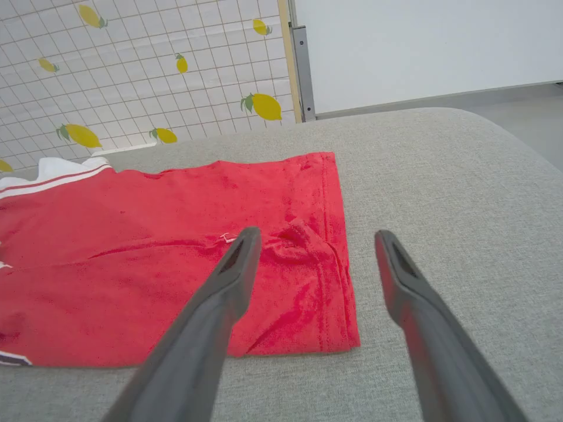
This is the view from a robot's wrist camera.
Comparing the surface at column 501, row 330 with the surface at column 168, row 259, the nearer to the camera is the surface at column 501, row 330.
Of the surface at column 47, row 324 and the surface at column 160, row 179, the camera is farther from the surface at column 160, row 179.
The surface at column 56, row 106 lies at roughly 89 cm from the camera.
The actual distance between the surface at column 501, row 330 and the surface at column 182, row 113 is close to 93 cm.
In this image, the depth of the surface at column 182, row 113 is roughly 91 cm.
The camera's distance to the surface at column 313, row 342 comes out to 18 cm.
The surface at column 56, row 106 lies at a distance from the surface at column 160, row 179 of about 80 cm.
